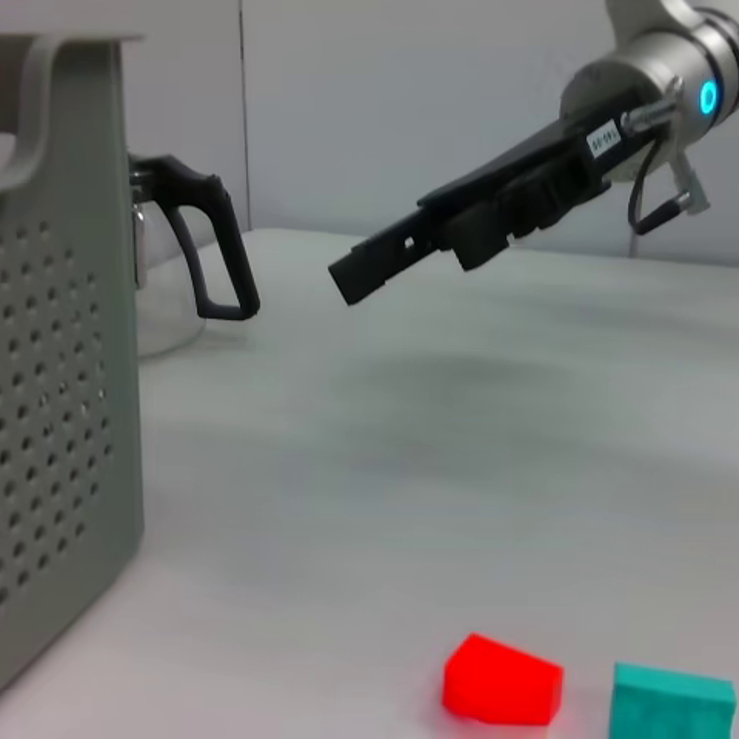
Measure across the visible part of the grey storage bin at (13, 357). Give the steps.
Physical size ≈ 22.5 cm
Opposite edges: (13, 34), (13, 679)
Size in the image = 679 - 34 = 645 px
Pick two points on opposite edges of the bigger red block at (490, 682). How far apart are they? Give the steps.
Physical size ≈ 3.6 cm
Opposite edges: (444, 667), (559, 706)
Size in the image = sqrt((559 - 444)^2 + (706 - 667)^2) = 121 px
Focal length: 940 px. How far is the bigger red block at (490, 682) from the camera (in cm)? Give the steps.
Distance = focal length * physical size / size in the image = 940 * 3.6 / 121 = 28.0 cm
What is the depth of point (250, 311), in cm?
59.7
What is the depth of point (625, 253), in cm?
85.9
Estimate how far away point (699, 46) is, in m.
0.41
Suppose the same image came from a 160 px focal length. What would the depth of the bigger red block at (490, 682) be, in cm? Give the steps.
Distance = focal length * physical size / size in the image = 160 * 3.6 / 121 = 4.8 cm
